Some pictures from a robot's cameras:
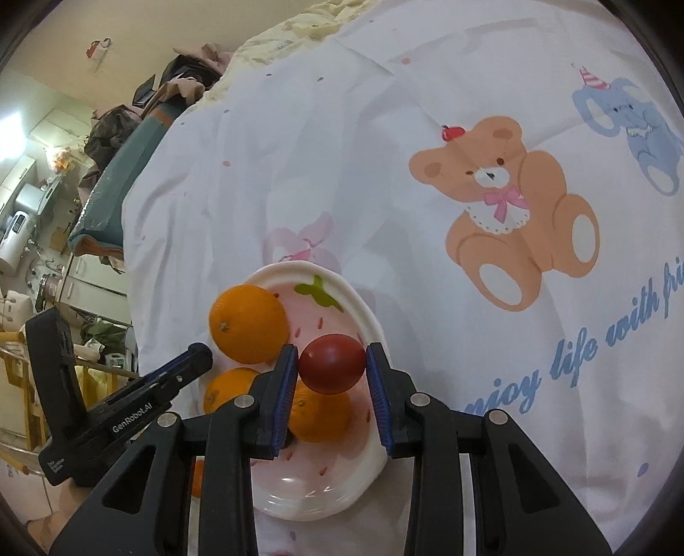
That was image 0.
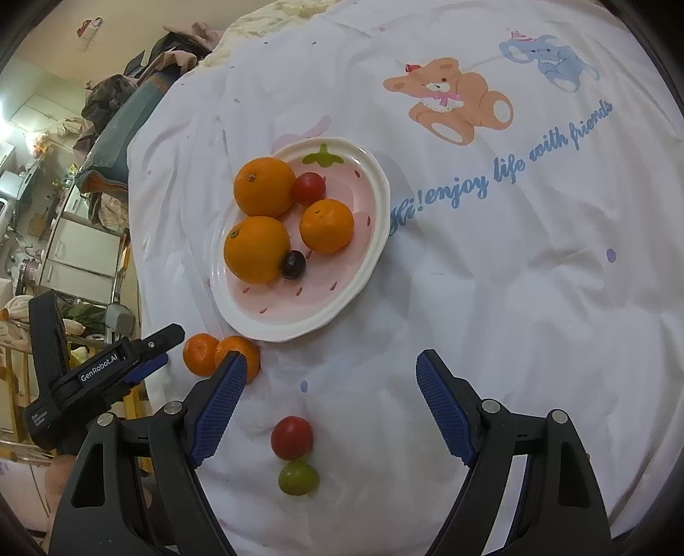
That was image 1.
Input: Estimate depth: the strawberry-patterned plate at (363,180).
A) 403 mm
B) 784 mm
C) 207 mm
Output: C) 207 mm
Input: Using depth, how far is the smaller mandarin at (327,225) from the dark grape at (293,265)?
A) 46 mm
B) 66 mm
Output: A) 46 mm
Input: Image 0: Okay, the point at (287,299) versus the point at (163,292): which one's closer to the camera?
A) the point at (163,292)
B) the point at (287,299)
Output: B) the point at (287,299)
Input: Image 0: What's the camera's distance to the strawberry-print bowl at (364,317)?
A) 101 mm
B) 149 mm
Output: B) 149 mm
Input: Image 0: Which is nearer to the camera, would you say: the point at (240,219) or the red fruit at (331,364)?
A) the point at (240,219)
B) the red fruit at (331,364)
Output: B) the red fruit at (331,364)
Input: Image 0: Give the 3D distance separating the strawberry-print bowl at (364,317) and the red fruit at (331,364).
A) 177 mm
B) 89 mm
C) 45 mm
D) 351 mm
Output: C) 45 mm
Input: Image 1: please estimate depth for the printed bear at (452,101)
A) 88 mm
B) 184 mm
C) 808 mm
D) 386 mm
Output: B) 184 mm
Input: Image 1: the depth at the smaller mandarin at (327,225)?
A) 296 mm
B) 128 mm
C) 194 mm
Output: C) 194 mm
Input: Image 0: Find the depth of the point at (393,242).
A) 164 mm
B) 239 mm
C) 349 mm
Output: A) 164 mm
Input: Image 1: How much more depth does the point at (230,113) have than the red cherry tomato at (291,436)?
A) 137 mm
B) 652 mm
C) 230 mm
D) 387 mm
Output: A) 137 mm
